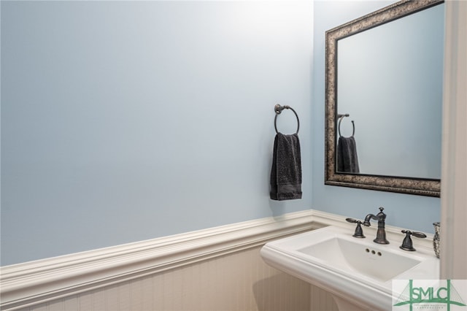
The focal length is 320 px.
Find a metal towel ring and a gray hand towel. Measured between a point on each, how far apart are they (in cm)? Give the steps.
Metal towel ring: pixel (279, 111), depth ≈ 168.9 cm
Gray hand towel: pixel (286, 168), depth ≈ 162.1 cm
Difference across the image ≈ 29.9 cm
Depth difference = 168.9 − 162.1 = 6.8 cm
Distance = √(difference across the image² + depth difference²) = √(29.9² + 6.8²) = 30.7 cm
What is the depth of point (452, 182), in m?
0.644
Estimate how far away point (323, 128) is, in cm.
180.8
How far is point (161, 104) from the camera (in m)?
1.336
